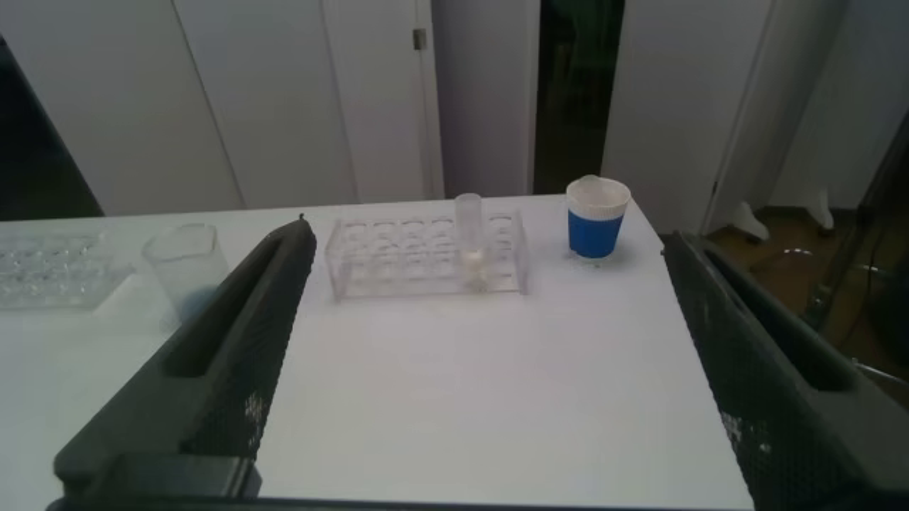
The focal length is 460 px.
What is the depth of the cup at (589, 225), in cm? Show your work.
Physical span ≈ 10.4 cm
Edges: (582, 257), (602, 177)
Apparent span = √((602 - 582)² + (257 - 177)²) = 82 px
Distance from the camera = focal length × physical span / apparent span = 460 × 10.4 / 82 = 58.3 cm
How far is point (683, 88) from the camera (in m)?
1.467
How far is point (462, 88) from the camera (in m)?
1.332
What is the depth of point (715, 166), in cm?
157.5
